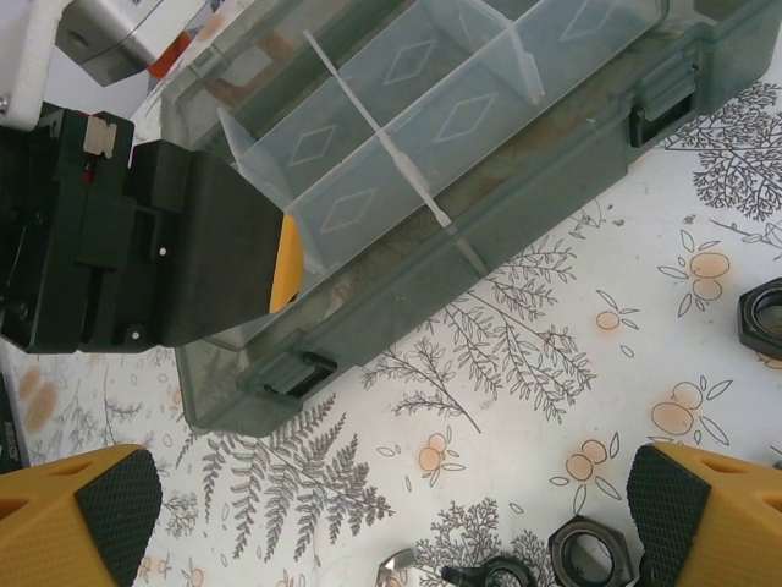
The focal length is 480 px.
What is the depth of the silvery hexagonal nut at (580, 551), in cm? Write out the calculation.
Physical size ≈ 2.4 cm
Opposite edges: (550, 551), (628, 551)
Size in pixels = 628 - 550 = 78 px
Depth = focal length · physical size / size in pixels = 480 · 2.4 / 78 = 14.8 cm
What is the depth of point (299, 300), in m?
0.282
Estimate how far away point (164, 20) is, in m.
0.150
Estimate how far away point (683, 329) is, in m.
0.180
